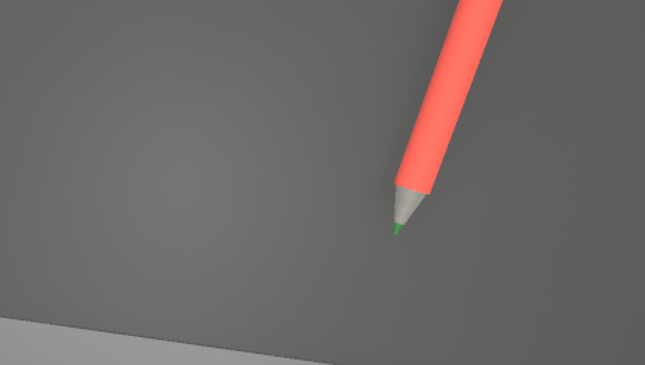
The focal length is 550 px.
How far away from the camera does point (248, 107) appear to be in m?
0.163

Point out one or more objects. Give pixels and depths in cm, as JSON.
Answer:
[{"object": "pen", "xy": [461, 56], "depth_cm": 16.1}]

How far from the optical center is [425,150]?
0.163m

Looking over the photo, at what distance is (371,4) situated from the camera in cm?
16.5

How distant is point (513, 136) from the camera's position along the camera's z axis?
0.584 feet

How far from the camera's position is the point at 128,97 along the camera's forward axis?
0.157 meters
